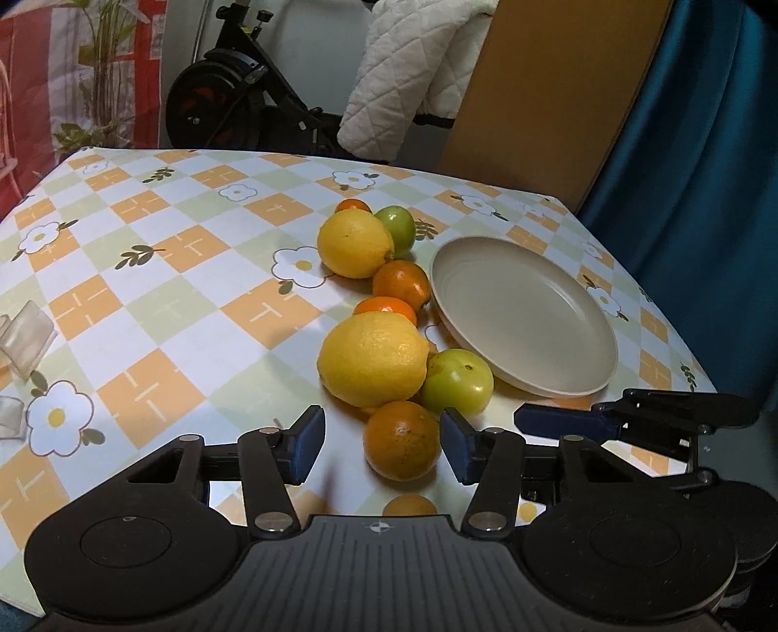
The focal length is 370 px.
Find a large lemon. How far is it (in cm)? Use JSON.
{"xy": [372, 360], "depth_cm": 19.3}
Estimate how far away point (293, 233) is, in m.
0.335
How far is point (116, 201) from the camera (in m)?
0.307
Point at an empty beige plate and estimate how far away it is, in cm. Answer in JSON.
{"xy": [525, 316], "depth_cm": 32.3}
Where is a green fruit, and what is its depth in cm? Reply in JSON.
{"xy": [457, 379], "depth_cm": 20.7}
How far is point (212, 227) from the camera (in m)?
0.312
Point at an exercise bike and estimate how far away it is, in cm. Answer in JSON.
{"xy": [234, 93], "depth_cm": 93.2}
